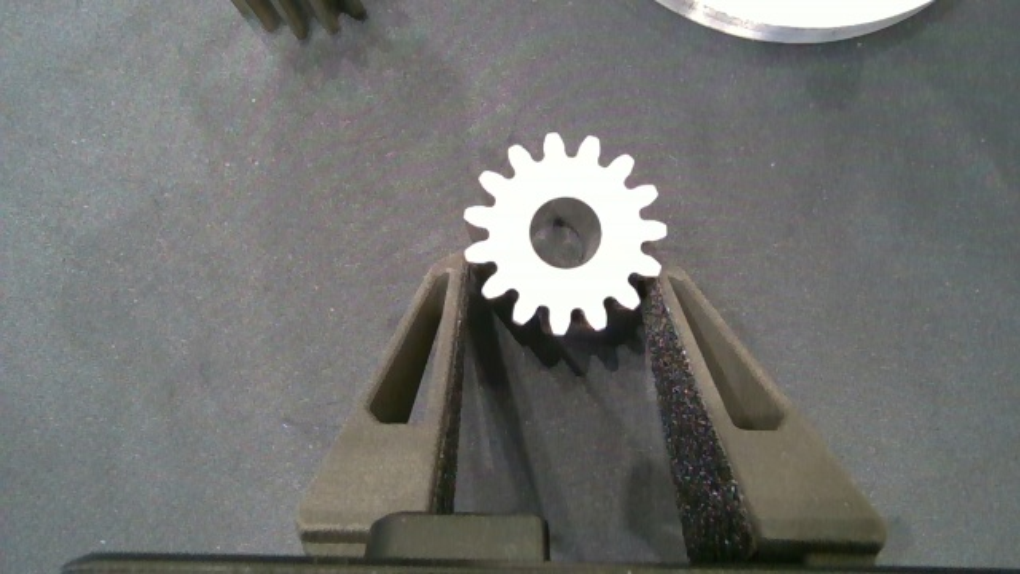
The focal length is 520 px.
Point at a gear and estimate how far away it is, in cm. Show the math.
Location: (561, 180)
Endpoints: (552, 330), (572, 156)
Size in the image = √((572 - 552)² + (330 - 156)²) = 175 px
Actual size ≈ 3.7 cm
Depth = focal length × actual size / size in the image = 520 × 3.7 / 175 = 11.0 cm
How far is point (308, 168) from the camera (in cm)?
12.9
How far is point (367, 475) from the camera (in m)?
0.070
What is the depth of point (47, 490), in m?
0.122
